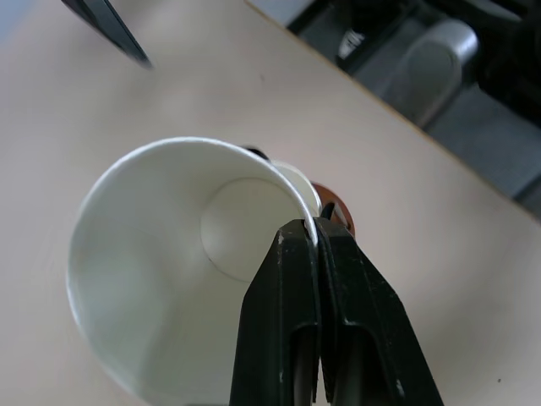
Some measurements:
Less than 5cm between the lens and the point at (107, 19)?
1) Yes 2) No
2)
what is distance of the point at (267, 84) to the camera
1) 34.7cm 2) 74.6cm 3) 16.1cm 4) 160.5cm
1)
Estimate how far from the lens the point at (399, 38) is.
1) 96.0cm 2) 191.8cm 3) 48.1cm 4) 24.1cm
1)
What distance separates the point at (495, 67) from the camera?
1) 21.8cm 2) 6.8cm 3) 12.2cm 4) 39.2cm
4)
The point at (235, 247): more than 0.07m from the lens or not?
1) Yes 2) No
1)
